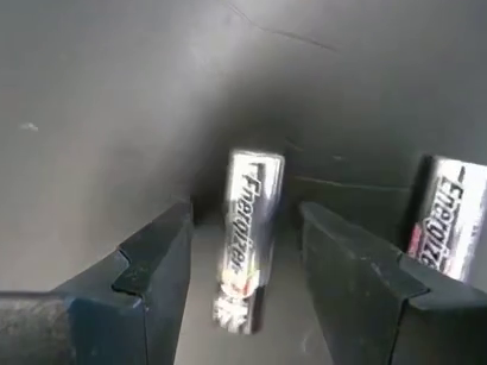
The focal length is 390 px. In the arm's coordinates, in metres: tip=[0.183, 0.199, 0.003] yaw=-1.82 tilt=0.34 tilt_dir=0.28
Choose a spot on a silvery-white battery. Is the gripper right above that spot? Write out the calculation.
Silvery-white battery: at (254, 170)
Going straight down, the gripper lands at: (248, 222)
Gap right in the image ≈ 0.002 m
Gap up in the image ≈ 0.015 m
Image right, in the arm's axes = (cos(yaw), sin(yaw)) = (cos(-1.82), sin(-1.82)) = (-0.247, -0.969)
Image up, in the arm's axes = (-sin(yaw), cos(yaw)) = (0.969, -0.247)
Move = gap right × image right + gap up × image up = 0.002 × (-0.247, -0.969) + 0.015 × (0.969, -0.247) = (0.014, -0.006) m
Target = tip + move = (0.183, 0.199) + (0.014, -0.006) = (0.197, 0.193) m
Distance to move = √(0.014² + (-0.006)²) = 0.015 m
Lined up (within 0.02 m)? 0.015 < 0.02, so yes
